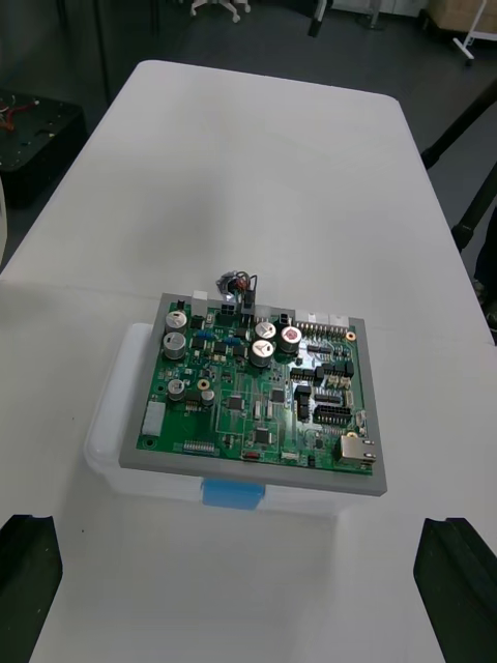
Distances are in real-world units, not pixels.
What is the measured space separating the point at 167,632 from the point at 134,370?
22.0 centimetres

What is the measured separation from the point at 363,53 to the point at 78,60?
8.078 feet

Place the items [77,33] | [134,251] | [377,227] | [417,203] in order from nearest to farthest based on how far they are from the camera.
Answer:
[134,251] < [377,227] < [417,203] < [77,33]

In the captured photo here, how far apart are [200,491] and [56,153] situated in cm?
201.4

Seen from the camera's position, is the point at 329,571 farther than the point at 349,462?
Yes

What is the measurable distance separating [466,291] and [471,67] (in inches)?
166.96

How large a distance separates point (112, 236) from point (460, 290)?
1.836ft

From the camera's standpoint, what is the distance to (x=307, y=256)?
2.155ft

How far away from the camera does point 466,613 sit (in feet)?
0.257

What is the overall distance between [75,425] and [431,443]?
401 millimetres

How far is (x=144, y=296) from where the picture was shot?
1.827 ft

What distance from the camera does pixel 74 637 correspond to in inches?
12.84

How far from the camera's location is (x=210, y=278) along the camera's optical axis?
1.959 feet

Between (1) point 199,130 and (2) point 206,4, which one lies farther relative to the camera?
(2) point 206,4

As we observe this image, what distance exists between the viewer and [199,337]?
0.347m

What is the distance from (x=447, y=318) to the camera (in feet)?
1.995

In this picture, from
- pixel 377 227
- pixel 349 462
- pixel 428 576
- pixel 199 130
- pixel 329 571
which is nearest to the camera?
pixel 428 576

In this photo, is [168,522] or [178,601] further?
[168,522]

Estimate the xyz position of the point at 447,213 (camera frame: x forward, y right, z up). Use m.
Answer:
(2.210, 1.121, 0.650)

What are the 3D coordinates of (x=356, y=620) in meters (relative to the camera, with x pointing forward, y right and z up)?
(0.354, 0.100, -0.253)

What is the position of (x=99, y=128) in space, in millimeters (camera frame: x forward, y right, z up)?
(837, -296, 422)

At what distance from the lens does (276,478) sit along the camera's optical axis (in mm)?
285

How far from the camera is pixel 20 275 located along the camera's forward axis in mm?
554
